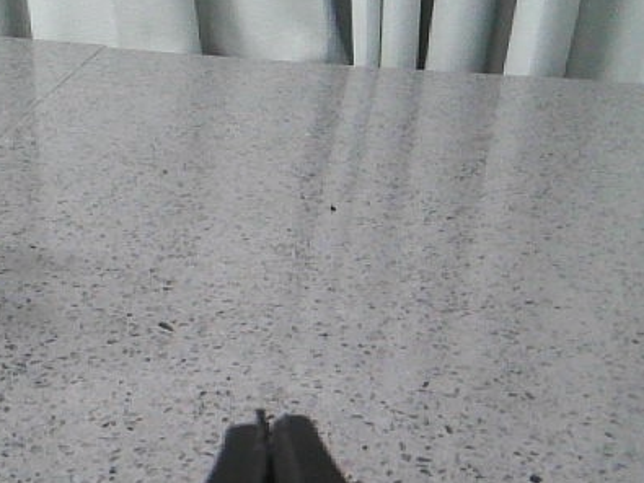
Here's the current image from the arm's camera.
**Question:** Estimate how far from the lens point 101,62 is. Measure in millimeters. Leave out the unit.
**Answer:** 555

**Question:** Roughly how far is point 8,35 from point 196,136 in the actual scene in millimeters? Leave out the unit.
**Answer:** 269

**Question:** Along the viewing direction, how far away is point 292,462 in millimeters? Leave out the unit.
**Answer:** 97

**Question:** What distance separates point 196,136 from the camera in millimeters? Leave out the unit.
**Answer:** 444

